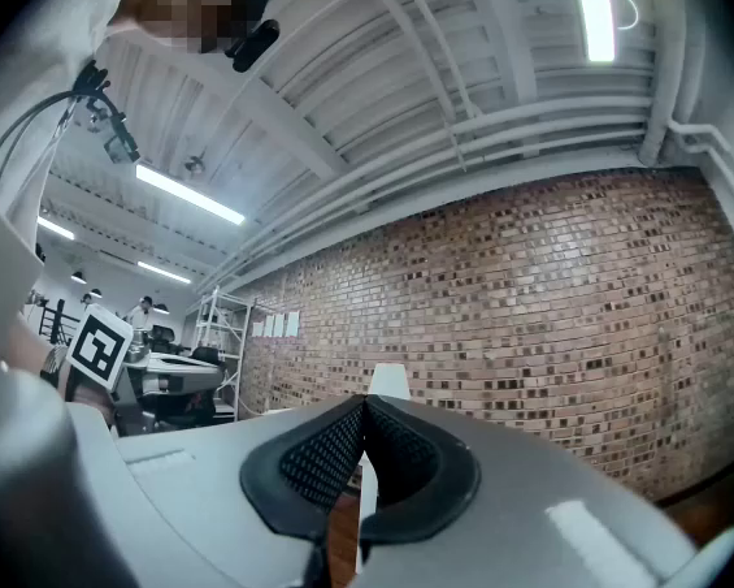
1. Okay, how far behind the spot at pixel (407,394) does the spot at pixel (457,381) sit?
0.7ft
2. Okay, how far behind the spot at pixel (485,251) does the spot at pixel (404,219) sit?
1.6ft
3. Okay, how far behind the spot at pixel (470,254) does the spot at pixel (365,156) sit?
1.5ft
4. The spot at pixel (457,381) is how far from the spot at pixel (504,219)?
3.8ft
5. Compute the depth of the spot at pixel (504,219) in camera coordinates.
4.0ft
